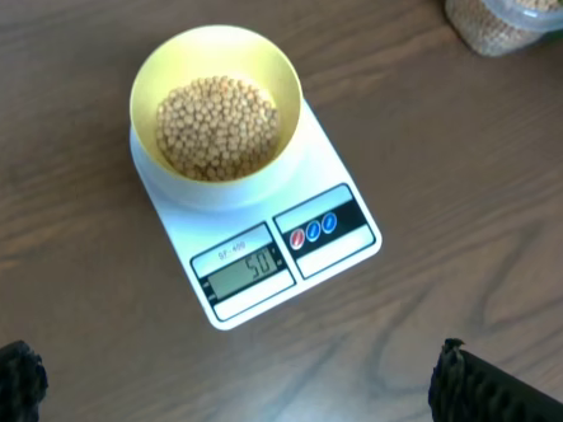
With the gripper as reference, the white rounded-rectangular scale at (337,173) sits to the right.
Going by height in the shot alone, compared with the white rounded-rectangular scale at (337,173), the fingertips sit lower.
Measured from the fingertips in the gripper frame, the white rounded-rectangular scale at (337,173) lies 7.8 cm right, 3.7 cm down and 25.0 cm forward.
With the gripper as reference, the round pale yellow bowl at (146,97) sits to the left.
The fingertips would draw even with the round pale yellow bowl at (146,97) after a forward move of 24.2 cm.
